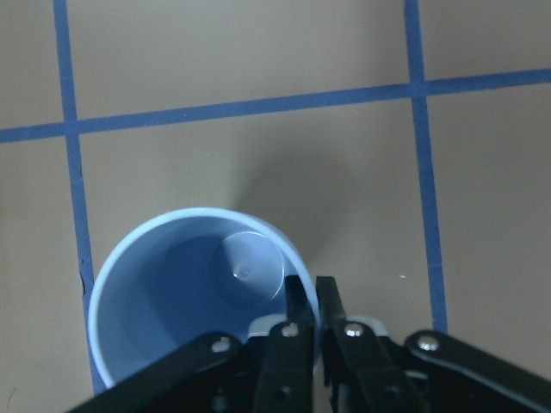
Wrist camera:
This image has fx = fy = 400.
Input: Which sits in front relative to the camera, the spot at [462, 40] or the spot at [128, 360]?
A. the spot at [128, 360]
B. the spot at [462, 40]
Output: A
Input: Measure the spot at [462, 40] to the spot at [505, 296], straight line.
A. 28.8 cm
B. 48.2 cm
C. 10.3 cm
D. 17.2 cm
Output: D
Input: Can you tell how far the spot at [252, 286] is from the camera?
A. 24.6 cm
B. 226.0 cm
C. 107.9 cm
D. 51.5 cm
Output: A
